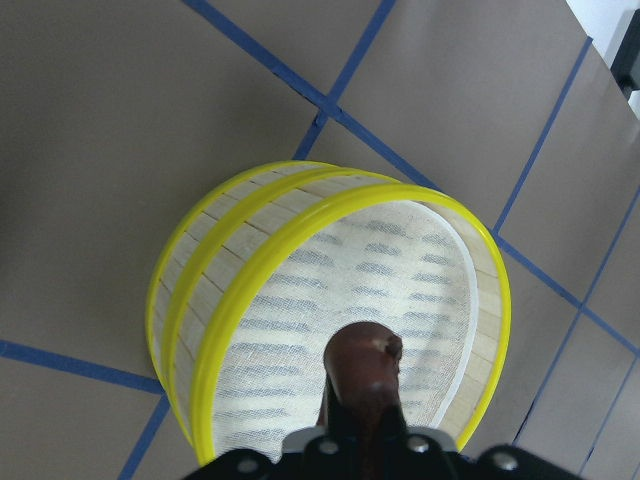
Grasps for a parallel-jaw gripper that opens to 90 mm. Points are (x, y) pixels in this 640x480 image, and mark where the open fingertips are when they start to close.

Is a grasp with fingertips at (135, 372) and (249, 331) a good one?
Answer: Yes

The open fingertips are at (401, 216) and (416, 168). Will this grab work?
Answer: Yes

